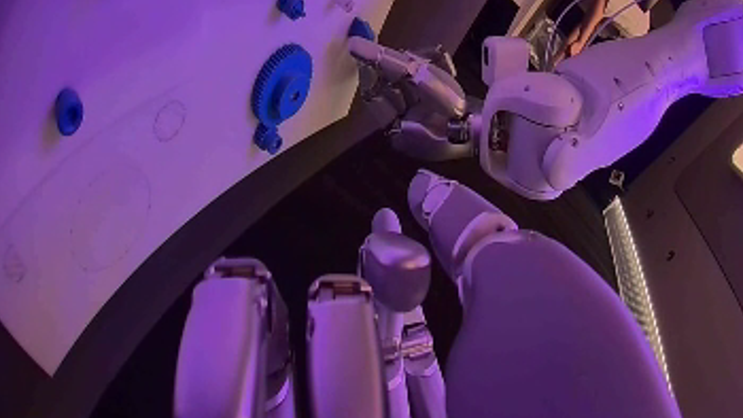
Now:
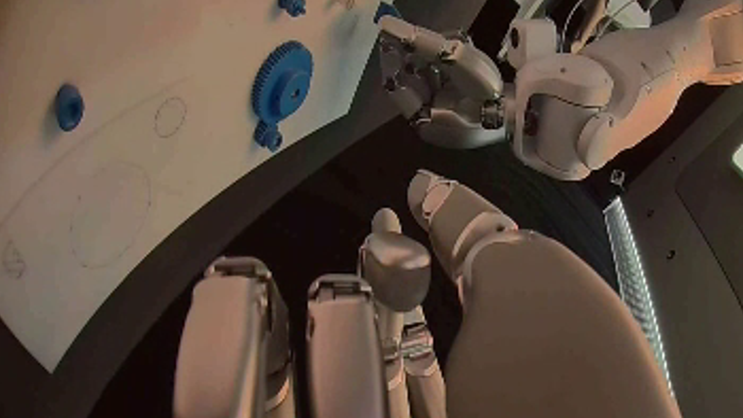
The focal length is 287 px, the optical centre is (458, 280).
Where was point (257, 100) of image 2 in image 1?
[257, 103]
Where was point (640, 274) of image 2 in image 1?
[639, 277]
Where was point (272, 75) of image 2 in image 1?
[272, 78]
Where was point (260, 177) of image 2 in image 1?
[260, 179]
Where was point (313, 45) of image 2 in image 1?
[312, 48]
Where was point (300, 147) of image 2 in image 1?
[300, 149]
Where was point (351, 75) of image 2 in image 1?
[350, 77]
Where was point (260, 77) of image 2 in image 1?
[259, 80]
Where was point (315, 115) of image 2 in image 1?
[314, 117]
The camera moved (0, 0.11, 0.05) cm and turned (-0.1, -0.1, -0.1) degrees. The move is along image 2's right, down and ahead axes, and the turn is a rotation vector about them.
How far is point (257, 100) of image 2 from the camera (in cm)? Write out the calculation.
Same point in image 1: (257, 103)
Lens distortion: too large to triangulate
Depth by eye ≈ 17.3 cm
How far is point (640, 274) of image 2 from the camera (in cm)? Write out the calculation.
Same point in image 1: (639, 277)
Lens distortion: too large to triangulate
Depth by eye ≈ 204.4 cm
